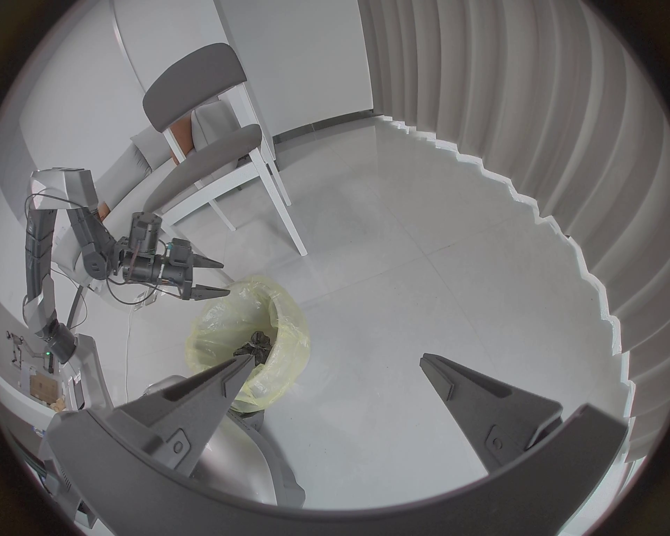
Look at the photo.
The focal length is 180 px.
Seen from the camera, pixel x=418, y=268 lies at a depth of 58.0 centimetres.
From the look of it, pixel x=300, y=254 is 71.7 centimetres from the camera.
Of pixel x=278, y=239 and pixel x=262, y=417, the camera is farther from pixel x=278, y=239.
